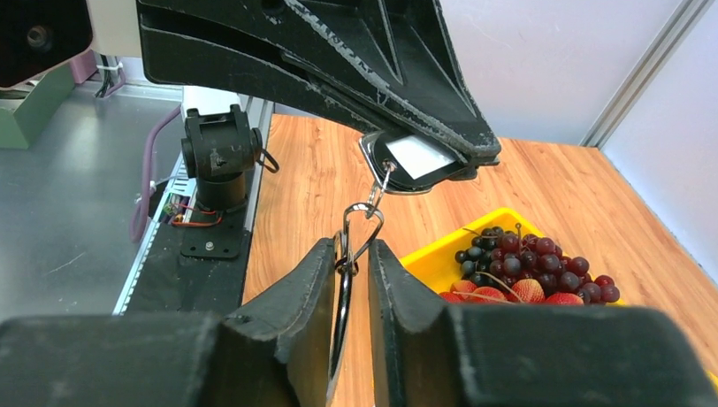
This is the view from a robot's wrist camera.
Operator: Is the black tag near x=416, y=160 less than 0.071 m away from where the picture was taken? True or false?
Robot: false
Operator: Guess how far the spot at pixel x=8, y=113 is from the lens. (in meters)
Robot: around 0.498 m
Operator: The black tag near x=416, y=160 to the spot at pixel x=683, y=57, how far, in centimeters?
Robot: around 85.4 cm
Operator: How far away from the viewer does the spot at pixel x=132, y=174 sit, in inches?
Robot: around 21.3 in
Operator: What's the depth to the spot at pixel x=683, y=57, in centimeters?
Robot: around 69.5 cm
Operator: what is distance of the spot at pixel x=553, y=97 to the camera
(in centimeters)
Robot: around 79.7 cm
